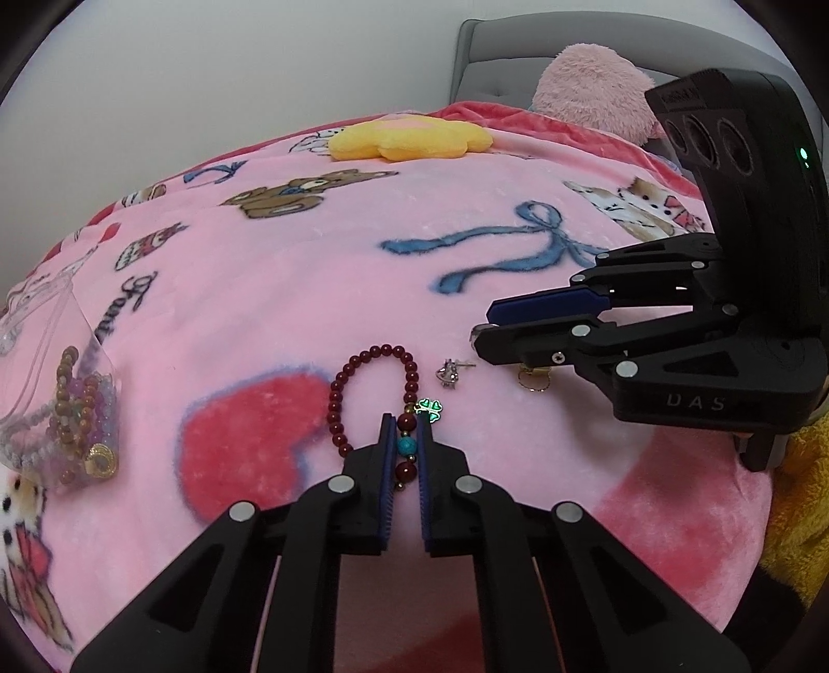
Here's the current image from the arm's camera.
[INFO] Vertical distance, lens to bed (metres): 0.11
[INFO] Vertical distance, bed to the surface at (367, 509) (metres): 0.03
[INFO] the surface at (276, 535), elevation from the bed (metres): 0.04
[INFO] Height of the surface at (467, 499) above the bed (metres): 0.03
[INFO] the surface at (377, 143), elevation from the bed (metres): 0.02
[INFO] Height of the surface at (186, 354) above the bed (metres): 0.00
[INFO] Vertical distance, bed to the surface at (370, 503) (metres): 0.03
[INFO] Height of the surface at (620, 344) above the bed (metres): 0.05
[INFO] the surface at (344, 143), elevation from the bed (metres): 0.02
